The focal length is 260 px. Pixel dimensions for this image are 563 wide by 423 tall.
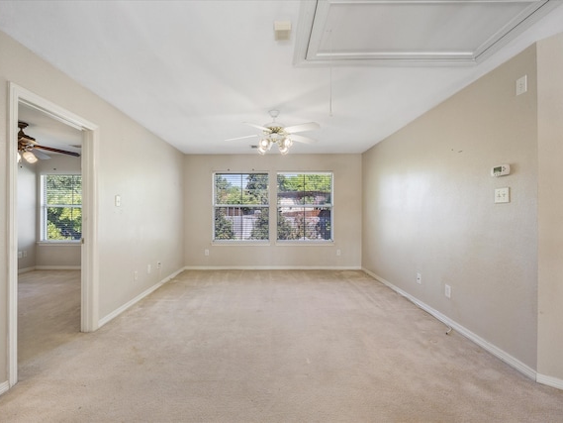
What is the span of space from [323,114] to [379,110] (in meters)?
0.66

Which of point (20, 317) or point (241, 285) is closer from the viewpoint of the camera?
point (20, 317)

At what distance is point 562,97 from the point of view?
1891mm

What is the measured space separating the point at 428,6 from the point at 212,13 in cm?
128

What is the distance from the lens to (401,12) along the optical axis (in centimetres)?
162

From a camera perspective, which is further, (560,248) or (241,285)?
(241,285)

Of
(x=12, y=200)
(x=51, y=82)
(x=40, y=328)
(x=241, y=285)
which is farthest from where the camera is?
(x=241, y=285)

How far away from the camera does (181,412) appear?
1.57 m

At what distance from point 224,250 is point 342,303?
2835 mm

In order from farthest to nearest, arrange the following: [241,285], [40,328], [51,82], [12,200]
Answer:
[241,285], [40,328], [51,82], [12,200]

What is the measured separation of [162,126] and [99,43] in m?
1.87

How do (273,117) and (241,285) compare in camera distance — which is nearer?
(273,117)

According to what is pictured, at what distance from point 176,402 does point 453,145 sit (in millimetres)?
3326

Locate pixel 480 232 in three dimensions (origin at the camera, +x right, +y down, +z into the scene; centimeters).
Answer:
(181, 19, 248)

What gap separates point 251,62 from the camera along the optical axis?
6.88ft

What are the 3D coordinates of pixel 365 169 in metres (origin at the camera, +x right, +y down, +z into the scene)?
(1.69, -0.84, 5.39)

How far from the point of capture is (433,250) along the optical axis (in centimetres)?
316

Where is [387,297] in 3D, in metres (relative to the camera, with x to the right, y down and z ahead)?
(1.47, 1.20, 3.75)

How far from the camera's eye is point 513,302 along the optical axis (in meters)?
2.13

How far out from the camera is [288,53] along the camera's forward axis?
199cm

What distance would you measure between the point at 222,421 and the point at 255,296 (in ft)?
7.26

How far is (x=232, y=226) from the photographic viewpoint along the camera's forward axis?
5.60 meters

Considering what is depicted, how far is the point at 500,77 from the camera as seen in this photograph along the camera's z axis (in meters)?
2.26
